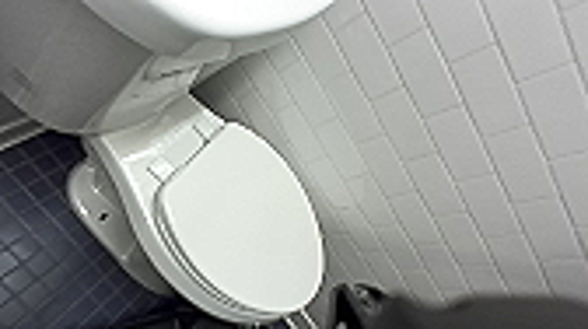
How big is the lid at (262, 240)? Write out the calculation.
Actual span ≈ 42.4 cm
Edge pixels: (191, 164), (313, 295)
Apparent span = √((313 - 191)² + (295 - 164)²) = 179 px
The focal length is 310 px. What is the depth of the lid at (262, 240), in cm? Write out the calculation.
Depth = focal length × actual span / apparent span = 310 × 42.4 / 179 = 73.4 cm
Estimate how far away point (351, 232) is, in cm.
85.6
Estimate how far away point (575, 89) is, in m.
0.47
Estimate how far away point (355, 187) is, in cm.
76.8
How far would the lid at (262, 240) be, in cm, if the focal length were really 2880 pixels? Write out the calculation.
Depth = focal length × actual span / apparent span = 2880 × 42.4 / 179 = 682.2 cm
